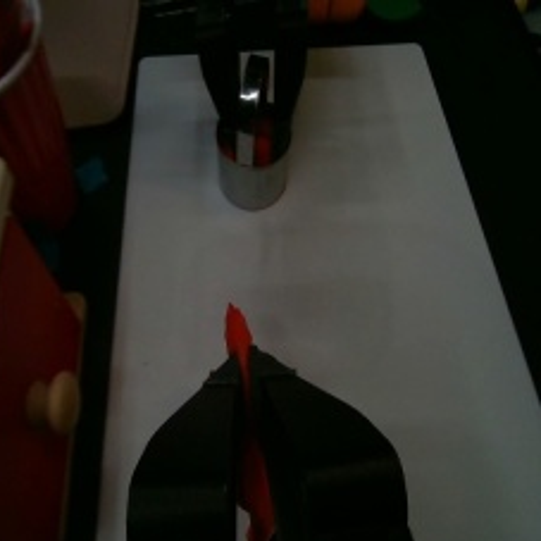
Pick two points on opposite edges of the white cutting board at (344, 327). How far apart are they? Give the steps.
Physical size ≈ 27.9 cm
Opposite edges: (115, 327), (511, 327)
Apparent size = 511 − 115 = 396 px
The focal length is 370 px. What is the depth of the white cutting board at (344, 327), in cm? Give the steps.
Distance = focal length × physical size ÷ apparent size = 370 × 27.9 ÷ 396 = 26.1 cm
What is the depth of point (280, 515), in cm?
10.6
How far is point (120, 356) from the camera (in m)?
0.257
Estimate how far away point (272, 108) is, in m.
0.266
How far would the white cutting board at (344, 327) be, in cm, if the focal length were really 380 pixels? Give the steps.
Distance = focal length × physical size ÷ apparent size = 380 × 27.9 ÷ 396 = 26.8 cm
